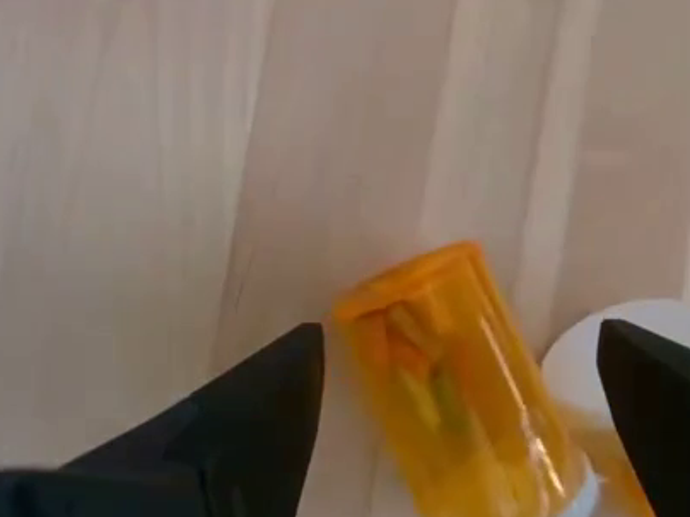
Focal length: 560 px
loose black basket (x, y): loose black basket not visible
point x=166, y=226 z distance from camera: 132 mm
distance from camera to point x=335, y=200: 139 mm
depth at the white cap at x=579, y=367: 149 mm
